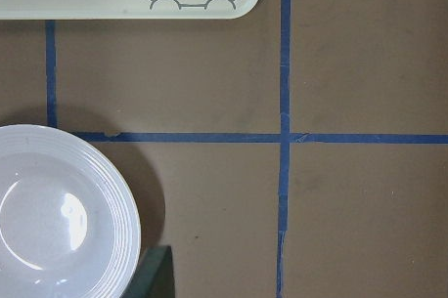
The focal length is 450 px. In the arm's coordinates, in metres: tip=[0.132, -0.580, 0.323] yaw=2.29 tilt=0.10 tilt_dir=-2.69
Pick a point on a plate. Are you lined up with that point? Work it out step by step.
Plate: pixel (38, 226)
Going straight down, the gripper lands at: (280, 138)
Error right in the image ≈ -0.259 m
Error up in the image ≈ -0.087 m
Image right, in the arm's axes = (cos(yaw), sin(yaw)) = (cos(2.29), sin(2.29)) = (-0.659, 0.752)
Image up, in the arm's axes = (-sin(yaw), cos(yaw)) = (-0.752, -0.659)
Move = error right × image right + error up × image up = -0.259 × (-0.659, 0.752) + (-0.087) × (-0.752, -0.659) = (0.236, -0.137) m
Goal = tip + move = (0.132, -0.580) + (0.236, -0.137) = (0.368, -0.717) m
Distance to move = √(0.236² + (-0.137)²) = 0.273 m
Lined up (within 0.02 m)? 0.273 ≥ 0.02, so no
